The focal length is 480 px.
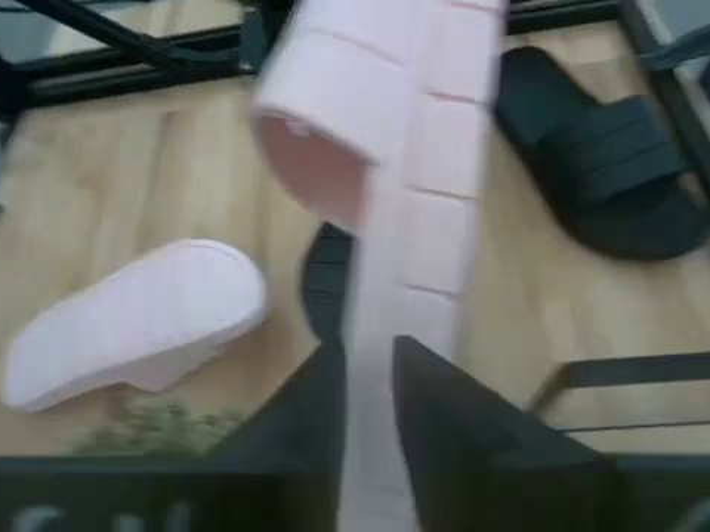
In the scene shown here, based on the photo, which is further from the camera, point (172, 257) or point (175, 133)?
point (175, 133)

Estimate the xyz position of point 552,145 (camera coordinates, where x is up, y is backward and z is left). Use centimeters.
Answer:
(10.2, -41.5, -16.6)

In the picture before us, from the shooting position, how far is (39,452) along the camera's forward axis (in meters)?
0.381

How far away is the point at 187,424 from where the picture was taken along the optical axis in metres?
0.227

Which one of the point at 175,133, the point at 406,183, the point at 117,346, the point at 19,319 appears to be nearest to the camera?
the point at 406,183

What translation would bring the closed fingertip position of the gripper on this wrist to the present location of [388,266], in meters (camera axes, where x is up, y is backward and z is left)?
(0.019, -0.007, -0.003)

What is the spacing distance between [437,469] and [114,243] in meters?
0.480

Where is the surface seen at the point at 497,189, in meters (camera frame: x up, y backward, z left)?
(0.071, -0.457, -0.132)

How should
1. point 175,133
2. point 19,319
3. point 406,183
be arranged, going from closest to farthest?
point 406,183
point 19,319
point 175,133

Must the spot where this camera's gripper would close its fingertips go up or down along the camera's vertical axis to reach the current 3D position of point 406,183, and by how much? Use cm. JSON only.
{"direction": "up", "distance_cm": 4.0}

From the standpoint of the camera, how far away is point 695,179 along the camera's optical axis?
0.432 meters

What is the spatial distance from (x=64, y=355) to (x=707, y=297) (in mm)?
507

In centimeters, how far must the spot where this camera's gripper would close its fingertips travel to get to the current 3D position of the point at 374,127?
5.6

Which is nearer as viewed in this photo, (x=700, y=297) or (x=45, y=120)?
(x=700, y=297)

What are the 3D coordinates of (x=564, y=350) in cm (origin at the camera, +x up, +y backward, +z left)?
(-6.6, -37.9, -16.1)

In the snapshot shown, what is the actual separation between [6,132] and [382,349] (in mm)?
676

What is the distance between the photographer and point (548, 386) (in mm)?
220

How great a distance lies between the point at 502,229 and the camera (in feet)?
1.432

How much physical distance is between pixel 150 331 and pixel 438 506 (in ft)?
1.056

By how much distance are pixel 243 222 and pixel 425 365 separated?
408 mm

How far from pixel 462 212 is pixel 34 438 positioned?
0.429m

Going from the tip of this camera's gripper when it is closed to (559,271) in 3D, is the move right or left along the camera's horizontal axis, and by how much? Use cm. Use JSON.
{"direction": "right", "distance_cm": 16.6}

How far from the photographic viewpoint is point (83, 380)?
357 millimetres

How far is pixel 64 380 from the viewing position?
356mm

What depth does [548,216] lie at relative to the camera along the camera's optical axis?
0.437 metres

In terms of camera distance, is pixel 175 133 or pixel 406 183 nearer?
pixel 406 183

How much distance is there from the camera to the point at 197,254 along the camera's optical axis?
381mm
